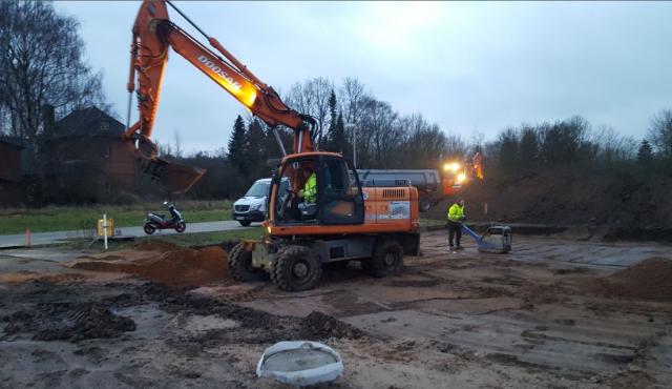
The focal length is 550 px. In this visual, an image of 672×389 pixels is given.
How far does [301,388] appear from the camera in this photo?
186 inches

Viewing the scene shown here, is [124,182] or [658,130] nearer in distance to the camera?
[658,130]

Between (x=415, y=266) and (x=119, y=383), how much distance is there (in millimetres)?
9311

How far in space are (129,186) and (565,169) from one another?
118 feet

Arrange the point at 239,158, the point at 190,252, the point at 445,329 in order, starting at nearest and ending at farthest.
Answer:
the point at 445,329, the point at 190,252, the point at 239,158

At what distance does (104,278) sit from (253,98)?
490cm

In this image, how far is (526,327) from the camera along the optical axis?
7391 mm

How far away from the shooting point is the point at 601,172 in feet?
90.5

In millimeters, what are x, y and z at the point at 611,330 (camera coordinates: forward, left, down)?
(7195, -3626, 1789)

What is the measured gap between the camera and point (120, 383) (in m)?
5.13

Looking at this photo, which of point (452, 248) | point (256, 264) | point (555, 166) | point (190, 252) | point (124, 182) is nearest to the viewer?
point (256, 264)

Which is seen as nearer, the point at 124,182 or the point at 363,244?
the point at 363,244

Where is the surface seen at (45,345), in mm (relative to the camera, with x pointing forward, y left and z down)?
(6305, 3346, 1737)

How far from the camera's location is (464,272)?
1262 cm

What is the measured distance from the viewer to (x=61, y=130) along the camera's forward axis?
41.3 m

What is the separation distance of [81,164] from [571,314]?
41394 millimetres

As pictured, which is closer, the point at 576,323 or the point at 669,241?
the point at 576,323

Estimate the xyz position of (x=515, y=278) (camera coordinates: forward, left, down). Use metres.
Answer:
(11.94, -3.91, 1.82)

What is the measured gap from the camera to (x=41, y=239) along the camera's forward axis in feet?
62.8

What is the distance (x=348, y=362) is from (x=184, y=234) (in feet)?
47.6

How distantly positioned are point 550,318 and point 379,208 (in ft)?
14.3

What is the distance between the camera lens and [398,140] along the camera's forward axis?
190ft

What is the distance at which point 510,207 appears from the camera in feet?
93.7
